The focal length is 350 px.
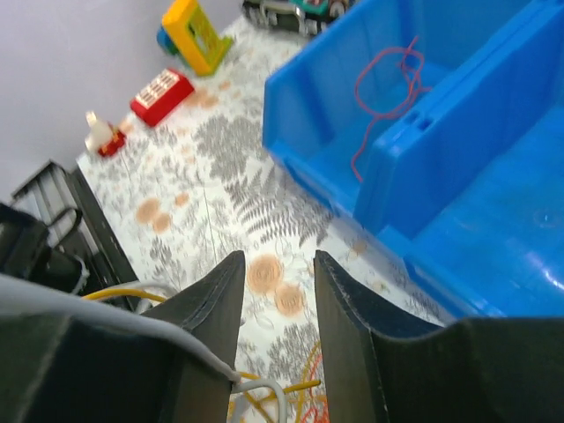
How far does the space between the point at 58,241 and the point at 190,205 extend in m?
0.224

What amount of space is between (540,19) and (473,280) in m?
0.190

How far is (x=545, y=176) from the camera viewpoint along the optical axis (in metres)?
0.288

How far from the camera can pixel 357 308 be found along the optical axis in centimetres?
8.5

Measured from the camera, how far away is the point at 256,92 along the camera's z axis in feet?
1.688

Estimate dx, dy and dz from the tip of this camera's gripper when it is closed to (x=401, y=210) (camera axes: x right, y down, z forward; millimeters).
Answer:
(91, -23, 112)

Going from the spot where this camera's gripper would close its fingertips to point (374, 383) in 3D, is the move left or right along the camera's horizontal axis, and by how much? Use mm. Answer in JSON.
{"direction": "right", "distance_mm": 16}

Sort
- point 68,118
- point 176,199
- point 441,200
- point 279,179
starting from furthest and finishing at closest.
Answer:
point 68,118
point 176,199
point 279,179
point 441,200

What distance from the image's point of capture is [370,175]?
0.802 ft

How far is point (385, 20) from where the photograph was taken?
349 mm

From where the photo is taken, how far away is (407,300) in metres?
0.282

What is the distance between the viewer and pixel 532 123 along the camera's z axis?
0.313 m

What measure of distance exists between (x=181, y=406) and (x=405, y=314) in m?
0.053

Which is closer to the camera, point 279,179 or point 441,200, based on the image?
point 441,200

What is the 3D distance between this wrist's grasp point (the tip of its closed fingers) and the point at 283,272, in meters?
0.194

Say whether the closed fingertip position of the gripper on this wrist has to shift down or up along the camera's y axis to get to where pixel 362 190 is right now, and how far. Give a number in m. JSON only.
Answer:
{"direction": "up", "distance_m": 0.037}

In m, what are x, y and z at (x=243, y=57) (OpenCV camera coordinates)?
(-0.065, -0.267, 0.583)

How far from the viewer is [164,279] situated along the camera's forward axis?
39.4 cm

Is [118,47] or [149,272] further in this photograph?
[118,47]

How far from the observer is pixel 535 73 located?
265 mm

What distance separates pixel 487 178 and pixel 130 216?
1.411 feet

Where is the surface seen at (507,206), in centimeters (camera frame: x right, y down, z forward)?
(18.8, -0.7, 28.7)

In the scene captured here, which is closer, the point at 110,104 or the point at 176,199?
the point at 176,199

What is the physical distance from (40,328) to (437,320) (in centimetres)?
28.2

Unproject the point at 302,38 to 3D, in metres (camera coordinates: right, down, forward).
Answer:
(0.032, -0.279, 0.542)

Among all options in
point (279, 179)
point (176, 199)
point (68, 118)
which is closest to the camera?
point (279, 179)

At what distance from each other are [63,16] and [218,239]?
0.456 meters
